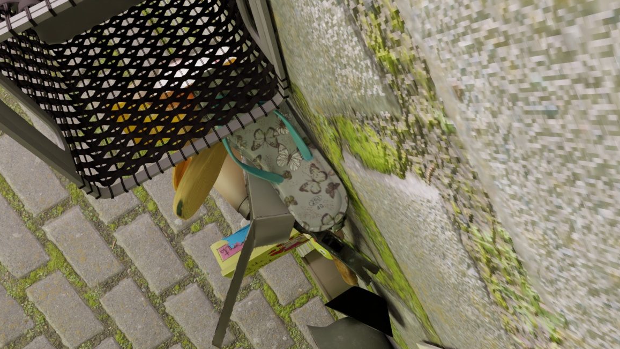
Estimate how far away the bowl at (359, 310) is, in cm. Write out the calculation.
Endpoints: (325, 303), (392, 335)
Real size ≈ 12.5 cm
Size in pixels = √((392 - 325)² + (335 - 303)²) = 74 px
Focal length ≈ 490 px
Distance from the camera = focal length · real size / size in pixels = 490 · 12.5 / 74 = 82.8 cm
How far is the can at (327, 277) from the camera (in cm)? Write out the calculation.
Endpoints: (301, 247), (333, 298)
Real size ≈ 13.4 cm
Size in pixels = √((333 - 301)² + (298 - 247)²) = 60 px
Distance from the camera = focal length · real size / size in pixels = 490 · 13.4 / 60 = 109.4 cm
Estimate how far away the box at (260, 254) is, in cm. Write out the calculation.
Endpoints: (221, 275), (299, 232)
Real size ≈ 19.0 cm
Size in pixels = √((299 - 221)² + (275 - 232)²) = 89 px
Distance from the camera = focal length · real size / size in pixels = 490 · 19.0 / 89 = 104.6 cm
